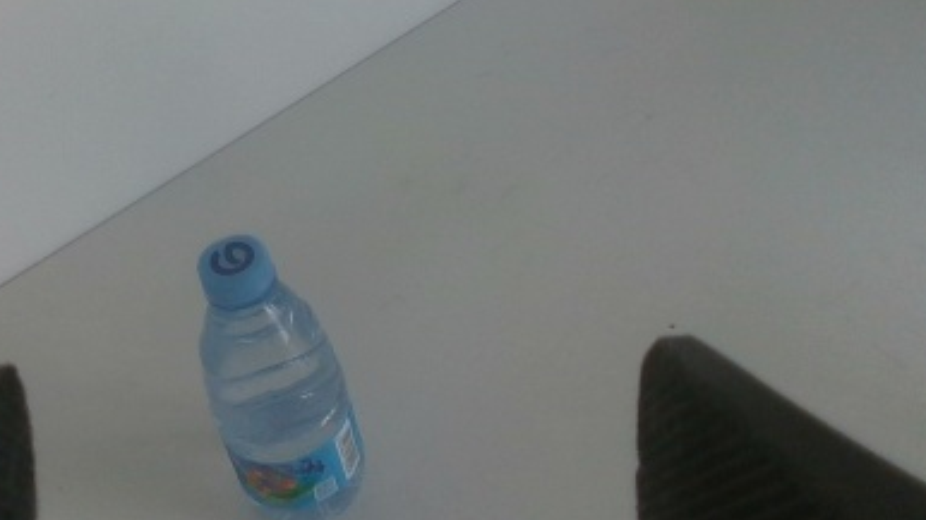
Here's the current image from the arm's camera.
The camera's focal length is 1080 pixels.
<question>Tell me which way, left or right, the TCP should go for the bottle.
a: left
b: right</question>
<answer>a: left</answer>
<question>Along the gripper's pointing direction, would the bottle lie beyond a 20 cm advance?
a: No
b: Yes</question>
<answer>b: Yes</answer>
